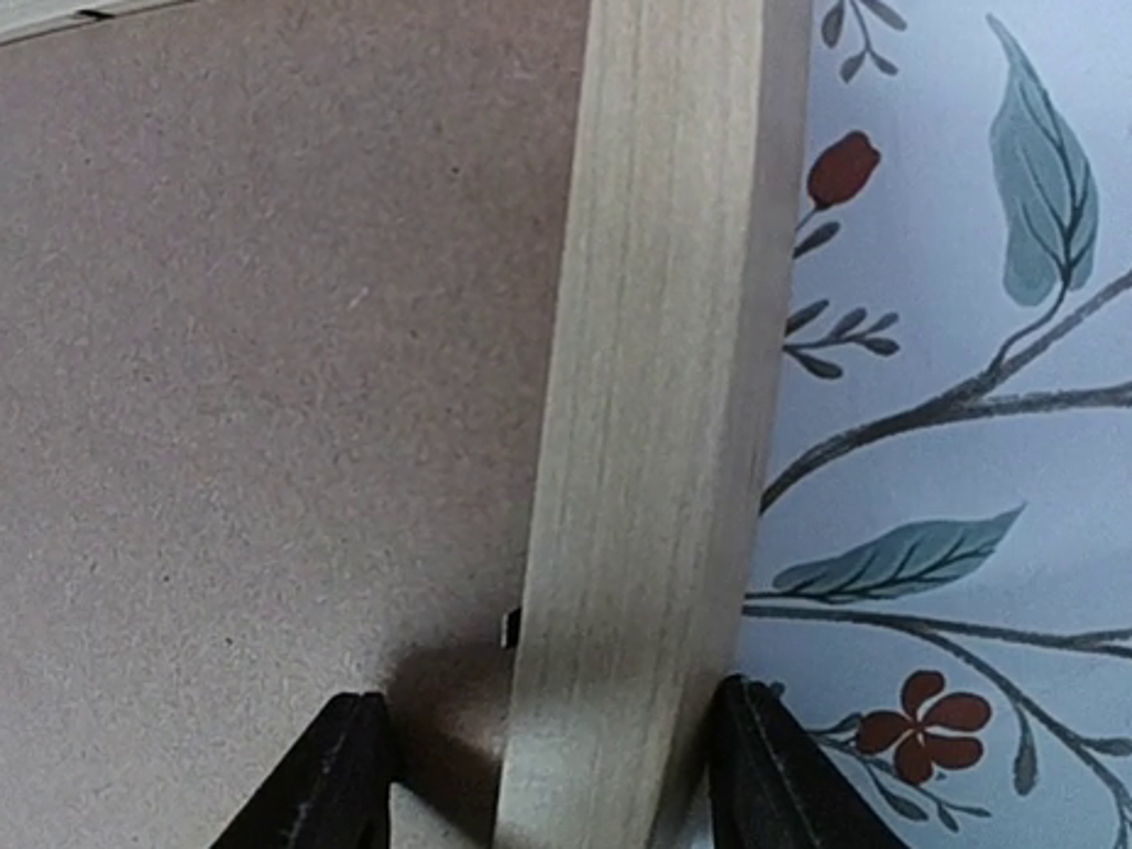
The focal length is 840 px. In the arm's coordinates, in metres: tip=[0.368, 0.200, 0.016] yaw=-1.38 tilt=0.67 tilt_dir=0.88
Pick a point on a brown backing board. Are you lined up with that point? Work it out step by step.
Brown backing board: at (160, 307)
Going straight down, the gripper lands at: (548, 729)
Offset right in the image ≈ -0.066 m
Offset up in the image ≈ 0.055 m
Image right, in the arm's axes = (cos(yaw), sin(yaw)) = (cos(-1.38), sin(-1.38)) = (0.190, -0.982)
Image up, in the arm's axes = (-sin(yaw), cos(yaw)) = (0.982, 0.190)
Move = offset right × image right + offset up × image up = -0.066 × (0.190, -0.982) + 0.055 × (0.982, 0.190) = (0.041, 0.075) m
Goal = tip + move = (0.368, 0.200) + (0.041, 0.075) = (0.409, 0.275) m
Distance to move = √(0.041² + 0.075²) = 0.085 m
Lined up (within 0.02 m)? 0.085 ≥ 0.02, so no
